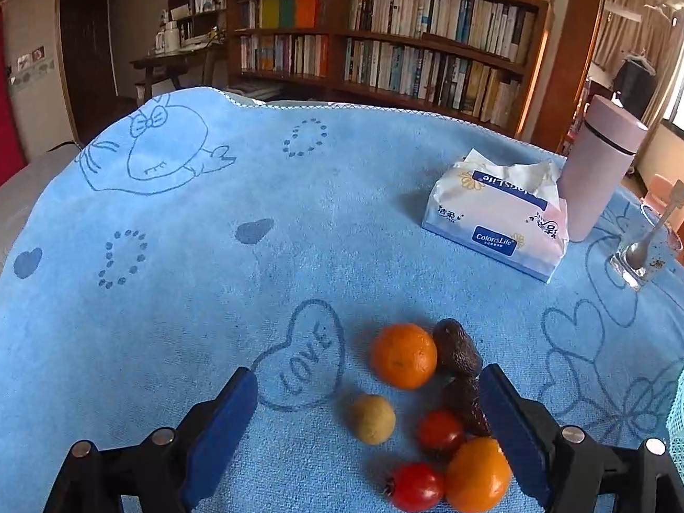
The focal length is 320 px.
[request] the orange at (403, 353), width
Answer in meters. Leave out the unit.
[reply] 0.038
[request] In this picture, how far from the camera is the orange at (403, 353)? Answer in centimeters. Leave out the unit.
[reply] 17.4
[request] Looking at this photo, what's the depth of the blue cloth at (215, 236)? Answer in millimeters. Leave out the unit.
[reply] 250
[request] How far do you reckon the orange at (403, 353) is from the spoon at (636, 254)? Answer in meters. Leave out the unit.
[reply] 0.300
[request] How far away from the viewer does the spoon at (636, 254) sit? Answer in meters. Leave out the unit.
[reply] 0.262
